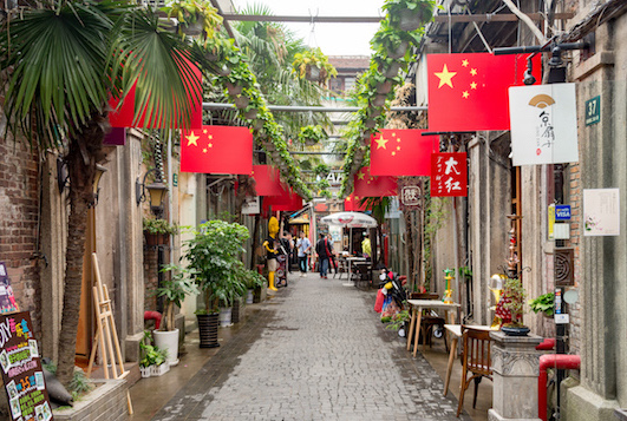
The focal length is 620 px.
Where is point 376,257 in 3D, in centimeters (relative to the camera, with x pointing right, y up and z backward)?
(280, -211, -2764)

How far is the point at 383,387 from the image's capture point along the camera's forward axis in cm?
799

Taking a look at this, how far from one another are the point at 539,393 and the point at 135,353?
17.0ft

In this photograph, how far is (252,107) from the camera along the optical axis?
8.94 meters

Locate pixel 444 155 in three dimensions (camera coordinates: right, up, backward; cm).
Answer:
(201, 85, -941)

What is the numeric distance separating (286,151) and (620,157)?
8.89 meters

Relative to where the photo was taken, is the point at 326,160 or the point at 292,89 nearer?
the point at 292,89

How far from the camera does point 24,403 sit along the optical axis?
14.7ft

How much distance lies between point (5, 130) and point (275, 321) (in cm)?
1011

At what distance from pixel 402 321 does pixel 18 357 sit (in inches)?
333

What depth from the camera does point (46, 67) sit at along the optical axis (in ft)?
14.7

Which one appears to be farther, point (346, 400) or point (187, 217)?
point (187, 217)

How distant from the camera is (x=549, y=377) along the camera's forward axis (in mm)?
6464

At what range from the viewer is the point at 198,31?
5.57 metres

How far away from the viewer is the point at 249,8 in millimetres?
15703

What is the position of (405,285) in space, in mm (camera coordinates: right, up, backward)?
(2228, -1824, -14936)

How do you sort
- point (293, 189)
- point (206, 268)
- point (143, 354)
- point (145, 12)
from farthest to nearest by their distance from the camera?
point (293, 189)
point (206, 268)
point (143, 354)
point (145, 12)

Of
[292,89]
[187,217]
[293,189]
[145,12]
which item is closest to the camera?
[145,12]

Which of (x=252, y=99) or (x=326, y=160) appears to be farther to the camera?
(x=326, y=160)

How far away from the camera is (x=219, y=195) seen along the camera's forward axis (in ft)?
53.1

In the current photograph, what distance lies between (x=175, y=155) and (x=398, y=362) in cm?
562

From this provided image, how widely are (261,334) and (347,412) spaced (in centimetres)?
590

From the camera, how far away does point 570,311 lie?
20.4 feet
